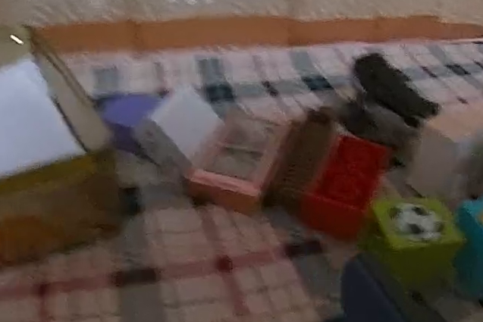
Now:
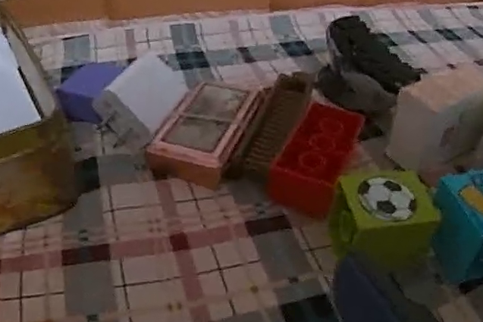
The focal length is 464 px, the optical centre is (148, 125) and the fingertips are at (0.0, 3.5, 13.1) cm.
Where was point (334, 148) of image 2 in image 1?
[362, 177]
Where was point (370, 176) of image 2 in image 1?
[397, 202]
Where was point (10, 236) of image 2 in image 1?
[56, 259]
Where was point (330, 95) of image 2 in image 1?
[352, 128]
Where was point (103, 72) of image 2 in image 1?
[139, 102]
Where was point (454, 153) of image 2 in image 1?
[469, 181]
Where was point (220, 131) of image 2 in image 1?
[254, 161]
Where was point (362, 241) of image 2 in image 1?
[392, 260]
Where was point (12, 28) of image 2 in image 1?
[47, 56]
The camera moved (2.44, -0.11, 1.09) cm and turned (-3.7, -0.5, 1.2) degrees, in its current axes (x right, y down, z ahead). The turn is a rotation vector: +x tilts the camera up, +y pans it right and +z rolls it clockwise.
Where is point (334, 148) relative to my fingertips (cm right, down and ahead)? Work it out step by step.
In image 1: (362, 177)
Lens distortion: too large to triangulate
Depth by eye ≈ 21.6 cm
Right of the camera ≈ 9.2 cm
Down from the camera ≈ 1.2 cm
Offset = (right, down, depth) - fingertips = (9.2, 1.2, 21.6) - (0.0, 3.5, 13.1) = (9.2, -2.3, 8.5) cm
Would closing now pinch that exact spot? no
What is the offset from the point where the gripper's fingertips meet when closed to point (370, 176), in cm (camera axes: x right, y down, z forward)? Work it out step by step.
In image 1: (397, 202)
Lens distortion: too large to triangulate
Depth by eye ≈ 18.3 cm
Right of the camera ≈ 9.5 cm
Down from the camera ≈ 2.2 cm
Offset = (right, down, depth) - fingertips = (9.5, 2.2, 18.3) - (0.0, 3.5, 13.1) = (9.5, -1.3, 5.2) cm
Would closing now pinch that exact spot? no
